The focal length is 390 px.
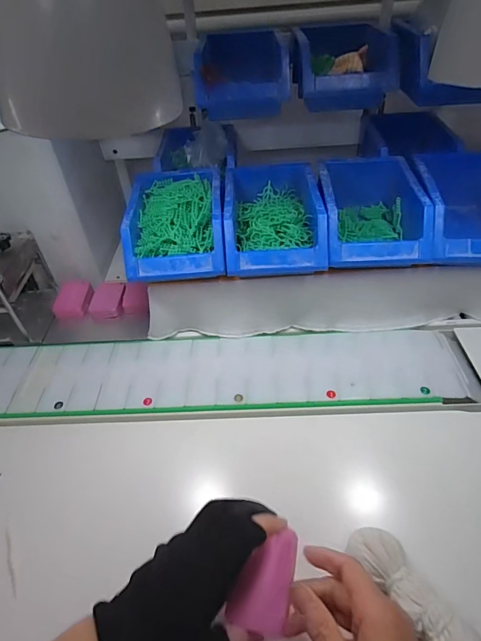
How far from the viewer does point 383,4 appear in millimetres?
618

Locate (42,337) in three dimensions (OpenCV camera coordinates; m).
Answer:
(-0.306, 0.027, 0.607)

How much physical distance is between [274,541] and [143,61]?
36.5 cm

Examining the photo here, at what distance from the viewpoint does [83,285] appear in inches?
26.16

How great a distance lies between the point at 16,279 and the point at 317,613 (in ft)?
1.787

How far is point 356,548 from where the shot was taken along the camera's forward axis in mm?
350

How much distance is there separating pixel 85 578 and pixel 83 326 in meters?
0.345

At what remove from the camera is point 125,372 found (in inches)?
20.96

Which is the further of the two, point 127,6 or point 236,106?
point 236,106

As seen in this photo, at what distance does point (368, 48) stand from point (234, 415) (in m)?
0.563

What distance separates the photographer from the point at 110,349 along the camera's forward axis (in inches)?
22.38

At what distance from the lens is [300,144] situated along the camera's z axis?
732mm

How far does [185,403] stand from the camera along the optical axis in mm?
494

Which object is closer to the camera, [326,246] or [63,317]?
[326,246]

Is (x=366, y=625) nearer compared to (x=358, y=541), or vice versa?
(x=366, y=625)

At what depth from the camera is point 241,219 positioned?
0.536m

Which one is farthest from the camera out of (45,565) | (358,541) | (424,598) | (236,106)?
(236,106)

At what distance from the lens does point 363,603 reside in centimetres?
26.7

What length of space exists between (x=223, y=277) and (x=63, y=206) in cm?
30.1

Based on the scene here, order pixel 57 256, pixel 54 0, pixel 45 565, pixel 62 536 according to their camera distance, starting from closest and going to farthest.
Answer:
pixel 54 0, pixel 45 565, pixel 62 536, pixel 57 256

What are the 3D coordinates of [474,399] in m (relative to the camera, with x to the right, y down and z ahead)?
(0.287, 0.098, 0.484)

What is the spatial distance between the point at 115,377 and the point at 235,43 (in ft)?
1.723

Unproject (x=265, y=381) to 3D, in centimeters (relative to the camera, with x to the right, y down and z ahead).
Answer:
(3.2, 7.9, 51.0)
